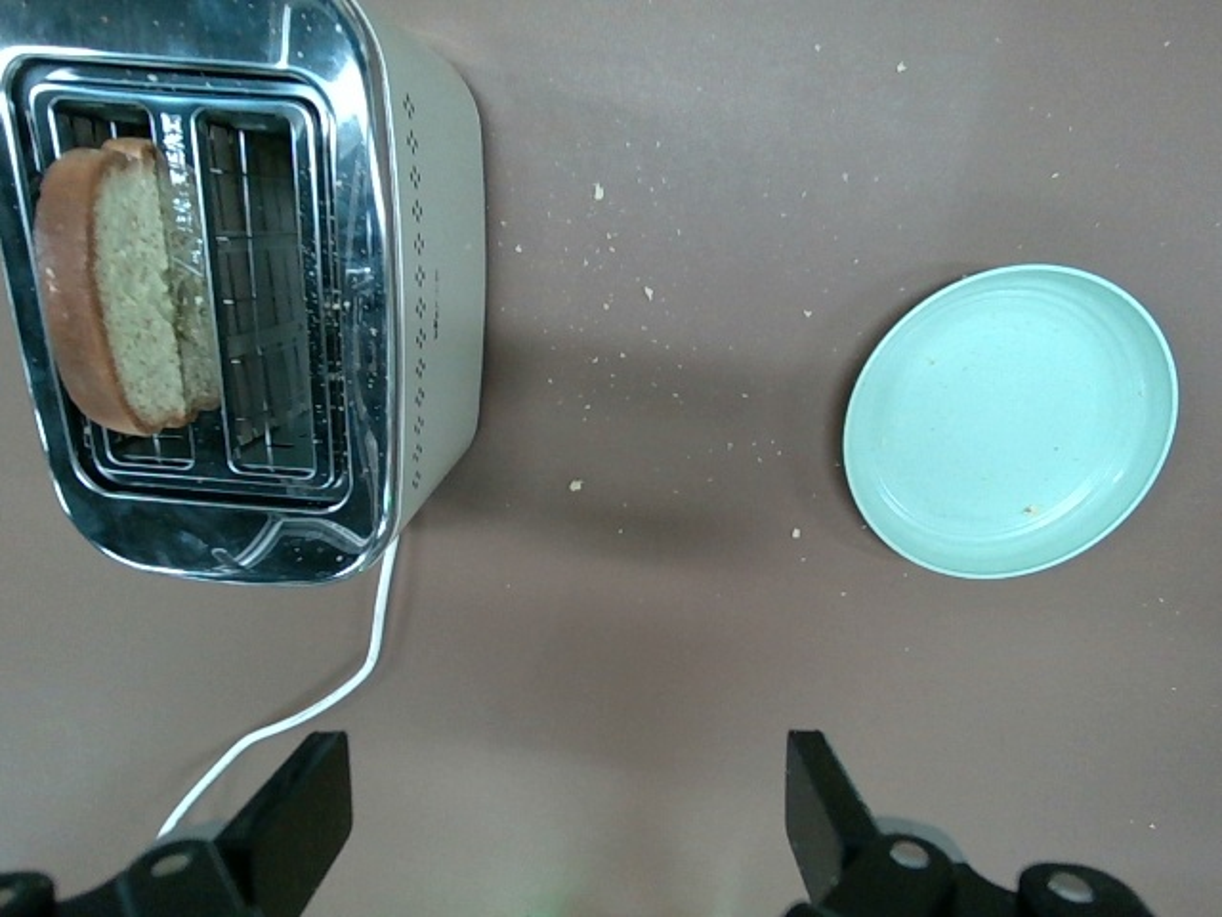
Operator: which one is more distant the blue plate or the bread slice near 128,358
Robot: blue plate
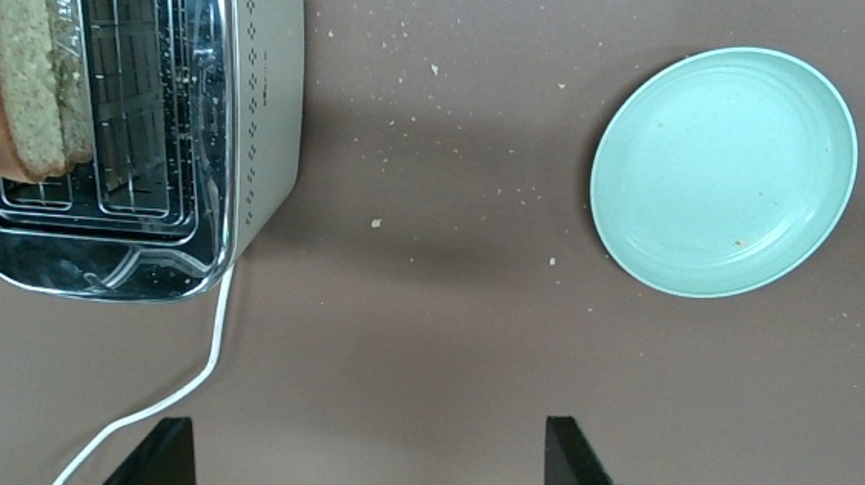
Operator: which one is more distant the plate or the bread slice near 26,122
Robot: plate
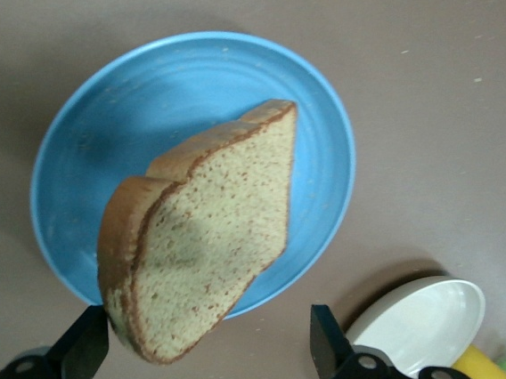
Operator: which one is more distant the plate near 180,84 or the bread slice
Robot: plate
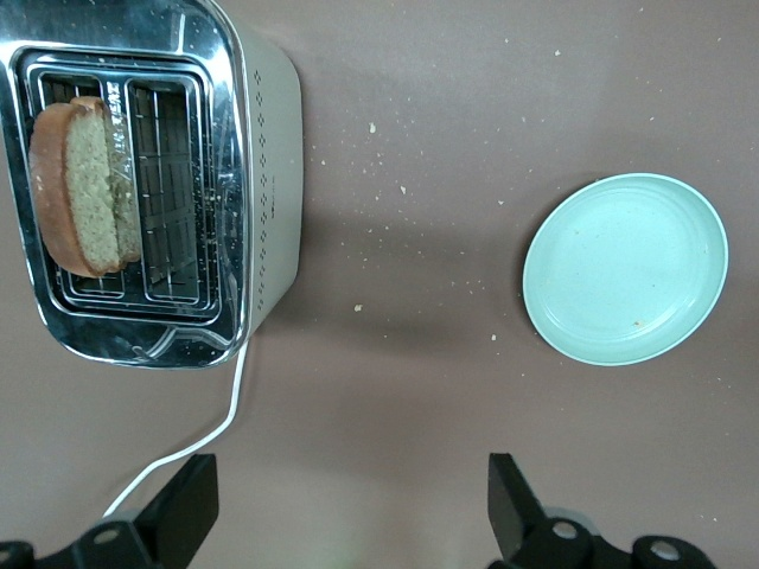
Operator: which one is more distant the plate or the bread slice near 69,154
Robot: plate
